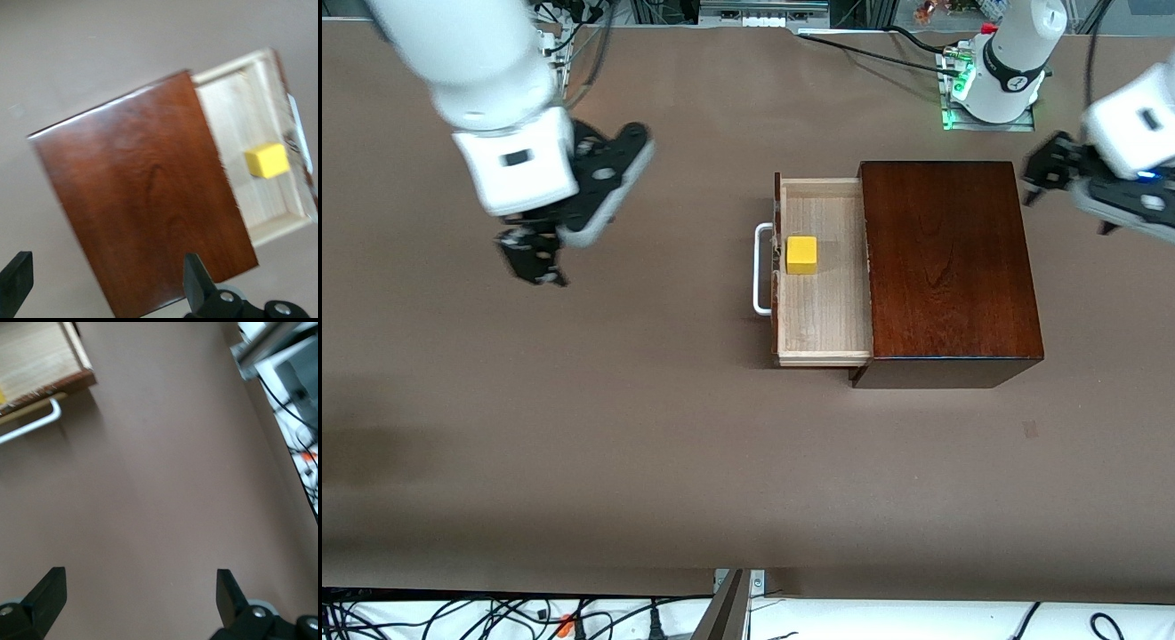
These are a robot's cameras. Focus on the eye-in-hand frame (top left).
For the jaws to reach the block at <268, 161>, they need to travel 26.1 cm to the right, 3.8 cm up and 28.9 cm forward.
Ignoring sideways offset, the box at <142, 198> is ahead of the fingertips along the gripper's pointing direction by 23.0 cm.
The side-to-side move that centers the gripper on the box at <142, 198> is 3.7 cm to the right.
